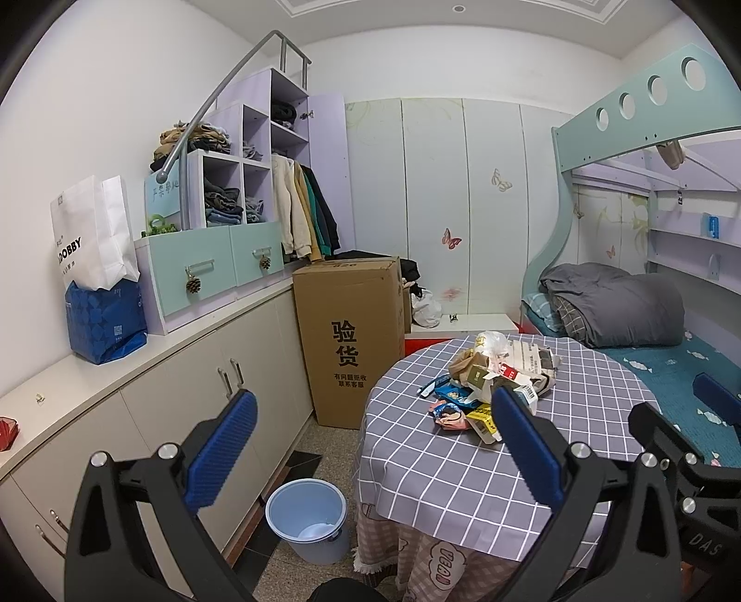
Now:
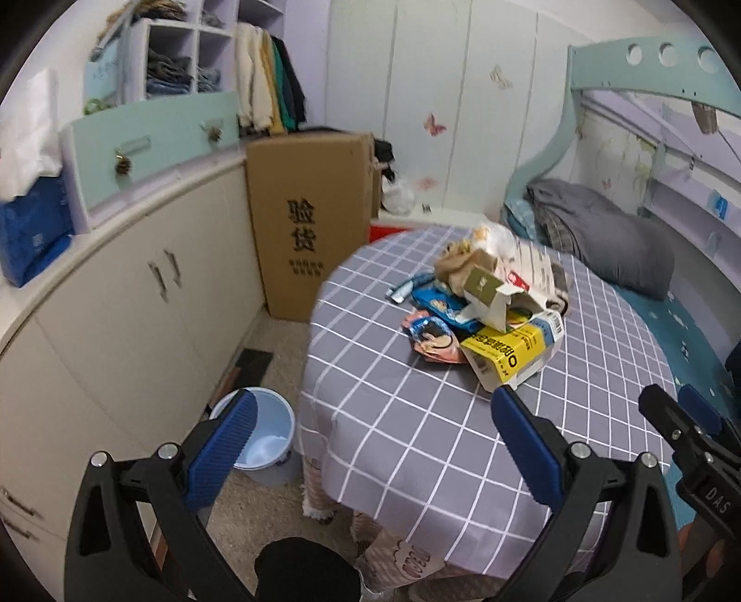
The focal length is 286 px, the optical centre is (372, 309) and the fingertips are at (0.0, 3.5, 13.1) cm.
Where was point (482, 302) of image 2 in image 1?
[478, 387]
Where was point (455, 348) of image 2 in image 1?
[463, 420]
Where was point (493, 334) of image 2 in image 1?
[486, 406]
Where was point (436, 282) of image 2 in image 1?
[451, 380]
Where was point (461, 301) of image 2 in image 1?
[468, 390]
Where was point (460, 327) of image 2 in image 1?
[466, 406]
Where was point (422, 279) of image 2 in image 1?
[442, 379]
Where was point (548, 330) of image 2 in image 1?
[522, 397]
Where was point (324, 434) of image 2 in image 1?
[378, 480]
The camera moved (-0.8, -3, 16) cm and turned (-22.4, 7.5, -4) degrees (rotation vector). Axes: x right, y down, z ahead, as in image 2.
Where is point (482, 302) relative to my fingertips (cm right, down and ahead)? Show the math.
Match in image 1: (478, 387)
Lens distortion: too large to triangulate
Estimated depth ≈ 26.8 cm
Right of the camera ≈ 10.8 cm
Down from the camera ≈ -0.7 cm
From the fingertips = (right, down, depth) − fingertips = (10.8, -0.7, 26.8) − (0.0, 3.5, 13.1) = (10.8, -4.2, 13.7) cm
Between the fingers? no
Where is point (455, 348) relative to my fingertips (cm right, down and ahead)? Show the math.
Match in image 1: (463, 420)
Lens distortion: too large to triangulate
Estimated depth ≈ 27.1 cm
Right of the camera ≈ 8.2 cm
Down from the camera ≈ 3.9 cm
From the fingertips = (right, down, depth) − fingertips = (8.2, 3.9, 27.1) − (0.0, 3.5, 13.1) = (8.2, 0.4, 14.0) cm
Between the fingers? no
